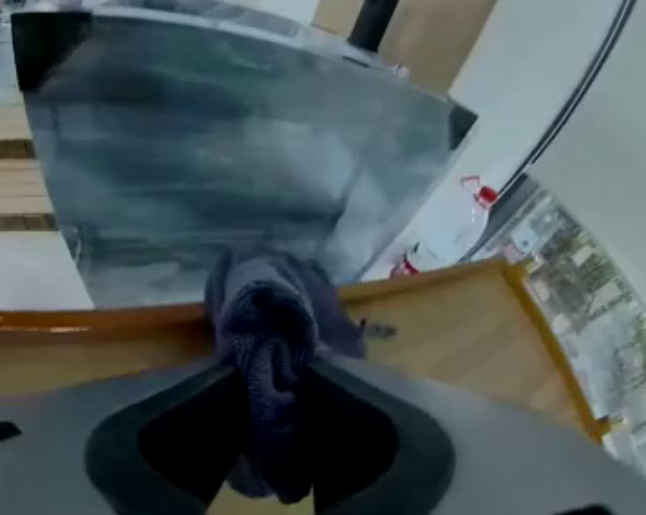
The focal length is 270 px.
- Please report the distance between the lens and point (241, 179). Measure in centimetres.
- ~27.0 cm
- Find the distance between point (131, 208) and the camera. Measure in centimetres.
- ~23.8 cm
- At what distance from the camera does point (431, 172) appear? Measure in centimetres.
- ~39.8 cm
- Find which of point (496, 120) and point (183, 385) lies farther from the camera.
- point (496, 120)
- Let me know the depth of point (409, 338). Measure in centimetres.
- ~22.0 cm
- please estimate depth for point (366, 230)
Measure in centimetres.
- ~45.9 cm
